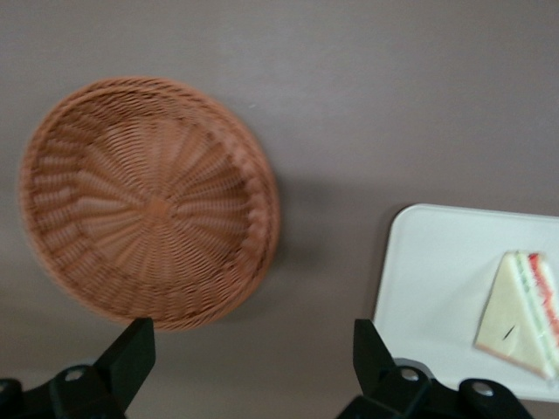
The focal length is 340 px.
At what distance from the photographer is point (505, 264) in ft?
1.443

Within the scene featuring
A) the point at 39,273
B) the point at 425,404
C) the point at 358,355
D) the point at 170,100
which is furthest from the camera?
the point at 39,273

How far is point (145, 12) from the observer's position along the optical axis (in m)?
0.373

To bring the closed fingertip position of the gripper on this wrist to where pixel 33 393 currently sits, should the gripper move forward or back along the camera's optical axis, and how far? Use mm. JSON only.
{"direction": "back", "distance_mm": 60}

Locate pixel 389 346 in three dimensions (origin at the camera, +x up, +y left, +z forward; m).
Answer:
(-0.187, -0.151, 0.476)

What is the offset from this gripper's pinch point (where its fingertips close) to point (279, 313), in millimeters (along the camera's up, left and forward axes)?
(-85, -9, 304)

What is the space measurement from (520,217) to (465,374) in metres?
0.238

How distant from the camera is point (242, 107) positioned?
39.7cm

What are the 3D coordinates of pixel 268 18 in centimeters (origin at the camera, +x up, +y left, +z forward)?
(21.6, 1.5, 37.3)

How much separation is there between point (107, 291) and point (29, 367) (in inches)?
8.48

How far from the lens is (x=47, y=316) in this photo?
476 millimetres

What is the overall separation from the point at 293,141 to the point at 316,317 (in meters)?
0.240

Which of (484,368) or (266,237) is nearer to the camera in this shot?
(266,237)

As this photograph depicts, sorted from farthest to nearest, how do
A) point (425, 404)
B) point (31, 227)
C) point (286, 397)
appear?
point (286, 397) > point (31, 227) > point (425, 404)

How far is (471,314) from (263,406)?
329 millimetres

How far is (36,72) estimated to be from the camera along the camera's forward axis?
39.2 centimetres

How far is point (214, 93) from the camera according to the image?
0.393 meters

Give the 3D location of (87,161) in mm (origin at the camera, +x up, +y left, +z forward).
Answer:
(62, 233, 403)

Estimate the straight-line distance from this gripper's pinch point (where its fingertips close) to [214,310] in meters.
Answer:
0.257

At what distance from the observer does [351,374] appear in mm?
491

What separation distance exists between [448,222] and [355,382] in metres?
0.267

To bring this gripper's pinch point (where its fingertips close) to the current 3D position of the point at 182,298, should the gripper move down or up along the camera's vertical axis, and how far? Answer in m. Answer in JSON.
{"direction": "down", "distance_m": 0.055}

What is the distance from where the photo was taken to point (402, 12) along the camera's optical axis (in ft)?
1.209

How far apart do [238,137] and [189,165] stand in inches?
3.44

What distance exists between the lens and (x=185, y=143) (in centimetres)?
39.5

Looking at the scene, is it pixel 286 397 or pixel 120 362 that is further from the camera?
pixel 286 397
